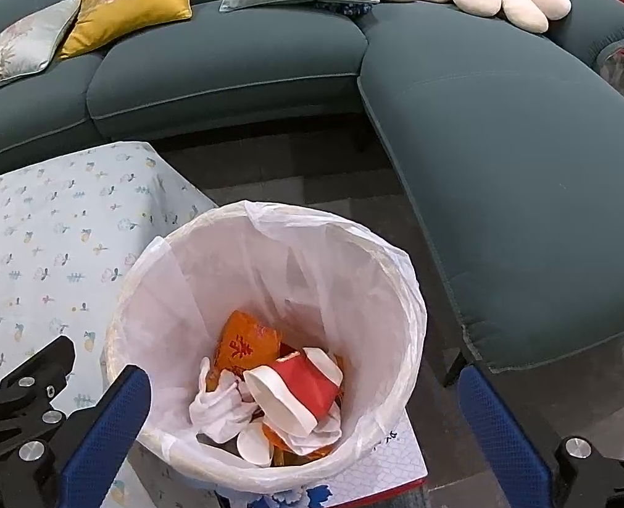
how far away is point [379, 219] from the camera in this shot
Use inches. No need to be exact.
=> About 39 inches.
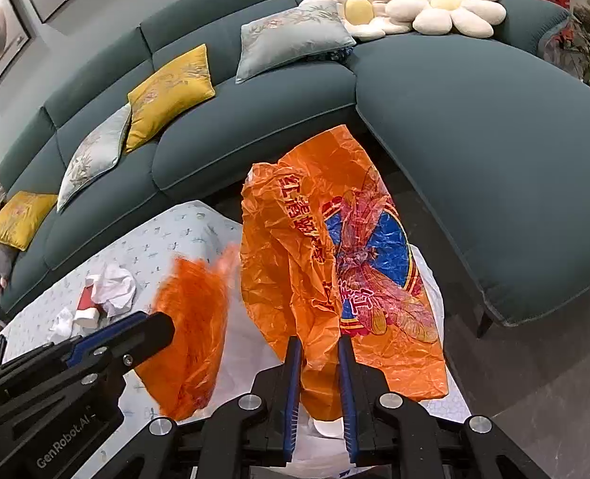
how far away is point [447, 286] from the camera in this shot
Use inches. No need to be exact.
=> About 27 inches.
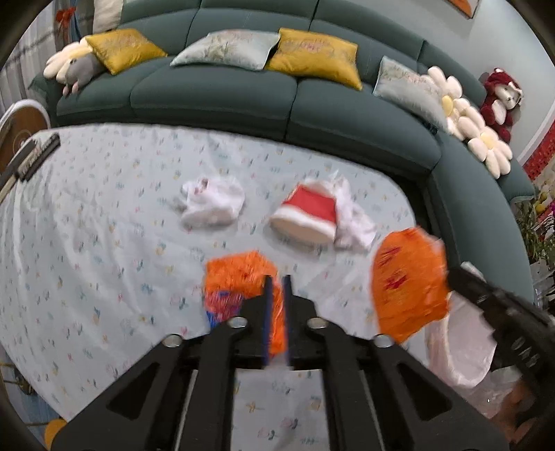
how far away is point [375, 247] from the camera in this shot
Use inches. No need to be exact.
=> About 12 inches.
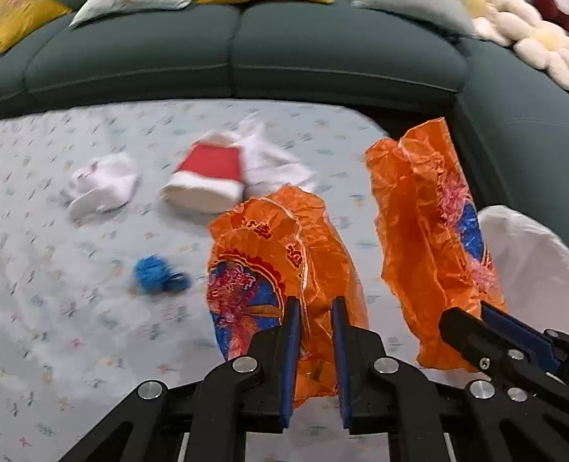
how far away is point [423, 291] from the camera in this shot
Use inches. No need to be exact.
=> About 6 inches.
